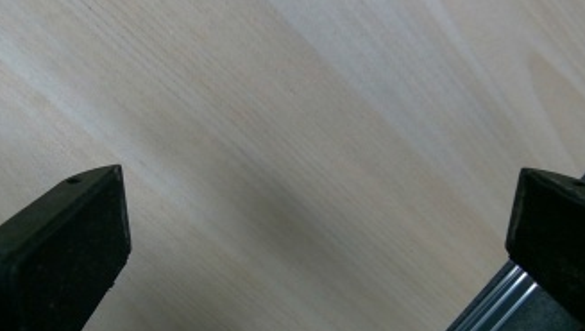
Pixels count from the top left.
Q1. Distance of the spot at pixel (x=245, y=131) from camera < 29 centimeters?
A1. yep

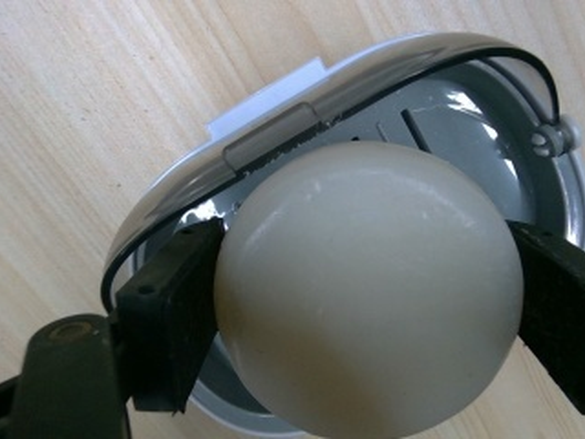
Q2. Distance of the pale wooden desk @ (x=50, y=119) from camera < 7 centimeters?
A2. nope

